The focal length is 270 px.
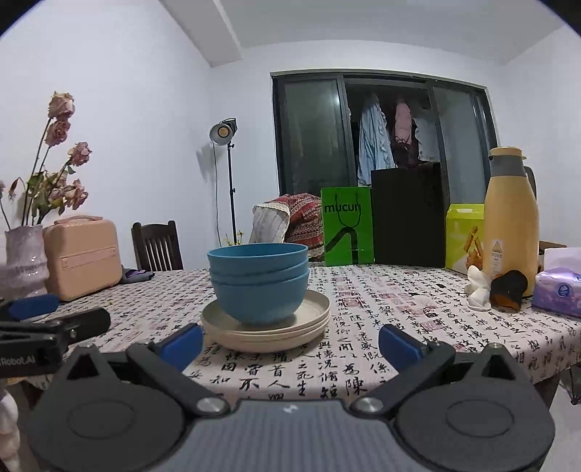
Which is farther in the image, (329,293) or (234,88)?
(234,88)

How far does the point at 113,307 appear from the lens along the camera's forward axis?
589mm

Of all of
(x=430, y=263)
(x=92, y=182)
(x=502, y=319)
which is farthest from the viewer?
(x=92, y=182)

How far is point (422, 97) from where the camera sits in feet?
8.022

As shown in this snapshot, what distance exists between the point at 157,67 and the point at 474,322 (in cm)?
207.7

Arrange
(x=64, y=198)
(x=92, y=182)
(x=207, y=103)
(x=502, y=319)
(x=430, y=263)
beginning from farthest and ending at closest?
(x=207, y=103) → (x=92, y=182) → (x=430, y=263) → (x=64, y=198) → (x=502, y=319)

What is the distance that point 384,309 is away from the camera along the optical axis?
0.485 metres

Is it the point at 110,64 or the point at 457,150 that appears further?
the point at 457,150

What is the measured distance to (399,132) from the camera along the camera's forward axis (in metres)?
2.692

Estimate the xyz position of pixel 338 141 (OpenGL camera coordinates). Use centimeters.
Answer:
(44.8, 115.8, -237.9)

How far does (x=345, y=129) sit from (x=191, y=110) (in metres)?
1.429

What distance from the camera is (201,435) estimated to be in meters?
0.046

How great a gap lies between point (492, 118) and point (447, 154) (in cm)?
82.9

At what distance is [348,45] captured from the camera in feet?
6.858

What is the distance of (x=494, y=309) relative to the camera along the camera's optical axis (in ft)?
1.300

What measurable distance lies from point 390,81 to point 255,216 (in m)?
2.188

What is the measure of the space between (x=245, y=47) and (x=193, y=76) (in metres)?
0.808

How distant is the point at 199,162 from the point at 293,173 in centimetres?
87.7

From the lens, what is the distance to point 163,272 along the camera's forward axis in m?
1.071

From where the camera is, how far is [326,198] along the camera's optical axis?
3.068 ft

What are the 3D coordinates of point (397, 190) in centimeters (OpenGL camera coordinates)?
(35.8, 24.4, -84.8)

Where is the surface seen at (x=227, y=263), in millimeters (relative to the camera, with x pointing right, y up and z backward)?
(-86, -2, -355)

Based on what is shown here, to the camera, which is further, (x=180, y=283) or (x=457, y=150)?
(x=457, y=150)
